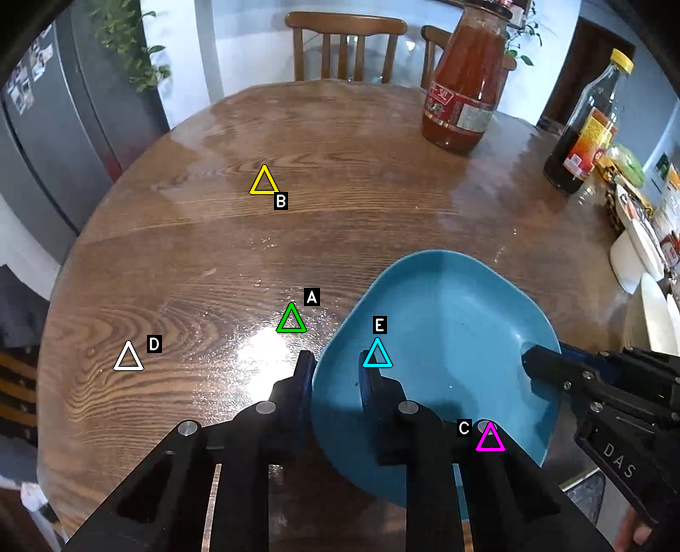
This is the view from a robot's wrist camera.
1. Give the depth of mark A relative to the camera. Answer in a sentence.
The camera is 0.141 m from mark A.
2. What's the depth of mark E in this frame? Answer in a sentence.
The depth is 0.128 m.
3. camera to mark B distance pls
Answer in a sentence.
Mark B sits about 0.194 m away.
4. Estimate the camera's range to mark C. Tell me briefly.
0.060 m or so.
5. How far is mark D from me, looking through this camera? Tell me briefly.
Estimated at 0.120 m.
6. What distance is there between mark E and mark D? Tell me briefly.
Somewhere around 0.150 m.
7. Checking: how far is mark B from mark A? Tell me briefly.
Close to 0.123 m.
